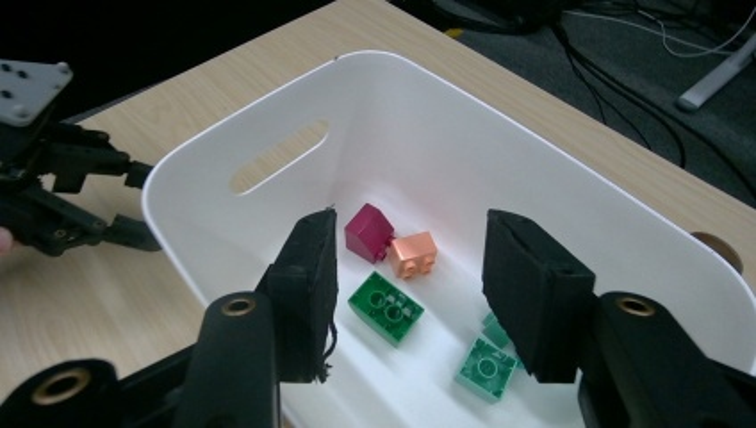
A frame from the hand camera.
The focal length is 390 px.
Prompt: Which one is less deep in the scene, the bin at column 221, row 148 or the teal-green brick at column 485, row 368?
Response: The bin is nearer.

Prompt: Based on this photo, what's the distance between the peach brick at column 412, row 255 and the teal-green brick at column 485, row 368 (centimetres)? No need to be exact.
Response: I'd say 9cm.

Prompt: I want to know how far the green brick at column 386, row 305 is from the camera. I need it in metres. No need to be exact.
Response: Somewhere near 0.28m.

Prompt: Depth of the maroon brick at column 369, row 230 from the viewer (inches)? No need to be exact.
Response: About 12in.

